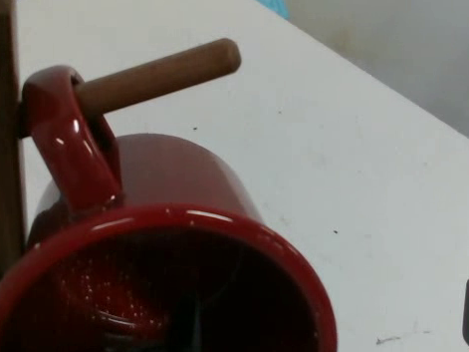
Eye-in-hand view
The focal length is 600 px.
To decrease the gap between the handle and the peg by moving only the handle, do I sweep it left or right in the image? Right.
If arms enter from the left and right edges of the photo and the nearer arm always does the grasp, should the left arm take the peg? Yes.
